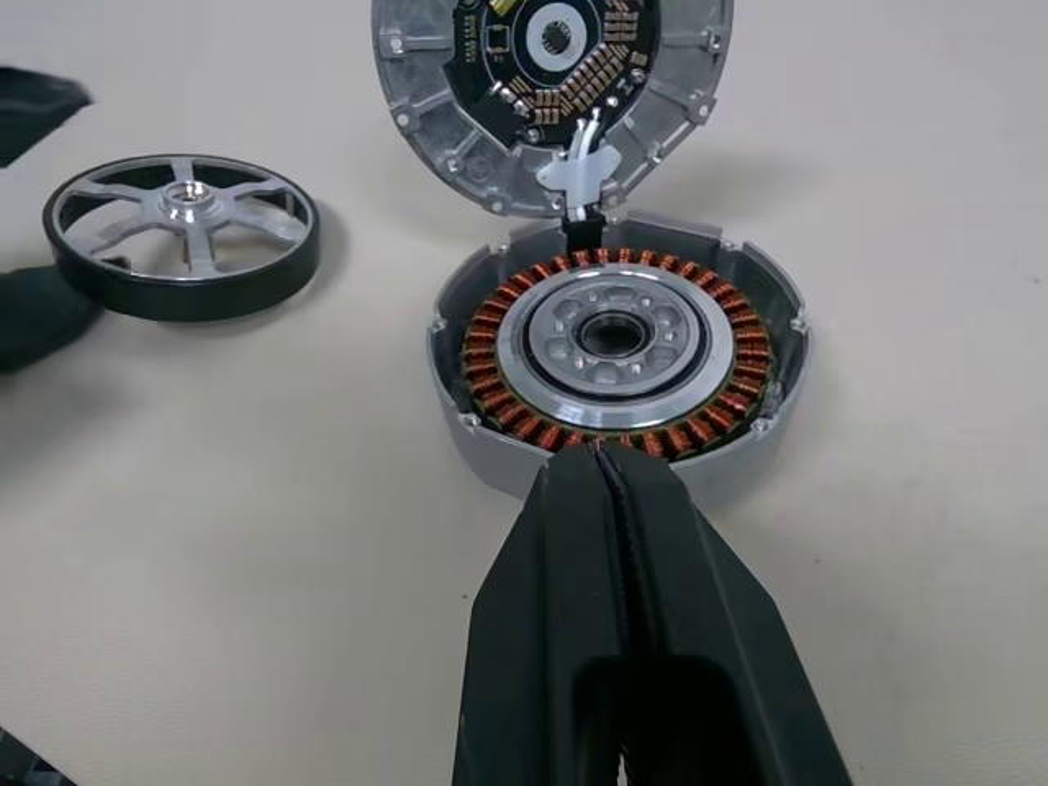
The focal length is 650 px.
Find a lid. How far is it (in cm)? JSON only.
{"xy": [544, 105], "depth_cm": 16.9}
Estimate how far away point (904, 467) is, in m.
0.15
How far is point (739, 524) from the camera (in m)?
0.14
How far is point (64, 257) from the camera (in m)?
0.19
